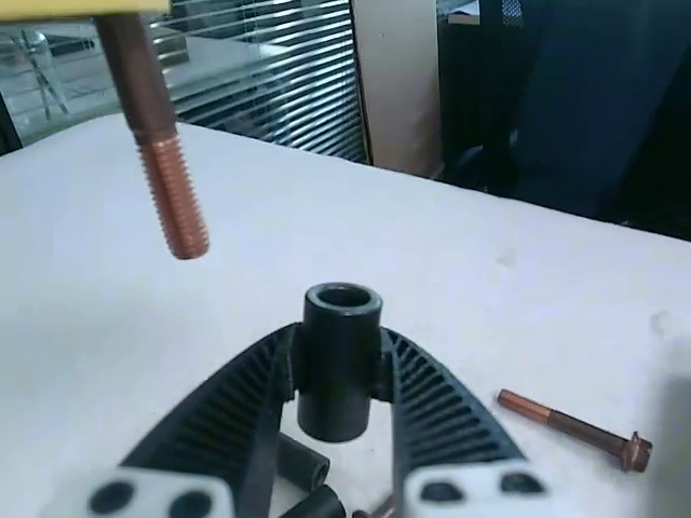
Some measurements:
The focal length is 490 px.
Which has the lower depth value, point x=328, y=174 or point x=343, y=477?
Point x=343, y=477.

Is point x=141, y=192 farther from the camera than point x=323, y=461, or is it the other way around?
Point x=141, y=192.

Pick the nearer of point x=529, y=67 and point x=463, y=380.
Point x=463, y=380.

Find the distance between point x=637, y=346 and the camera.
31cm.

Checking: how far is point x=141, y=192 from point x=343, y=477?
37cm.

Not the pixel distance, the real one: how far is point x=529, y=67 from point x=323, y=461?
47cm.

